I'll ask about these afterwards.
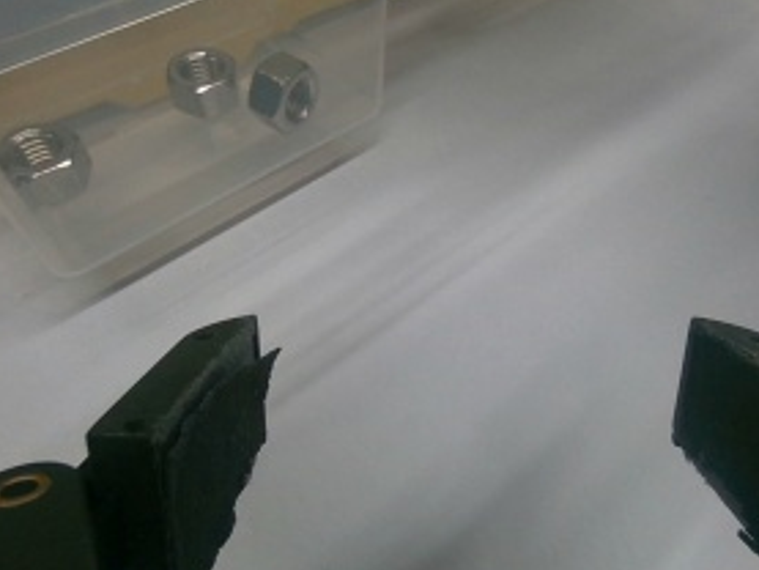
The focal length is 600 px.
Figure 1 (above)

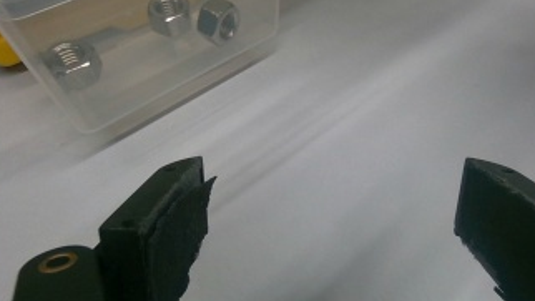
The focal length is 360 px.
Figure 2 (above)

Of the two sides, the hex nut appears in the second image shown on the left.
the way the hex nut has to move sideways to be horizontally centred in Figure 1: right.
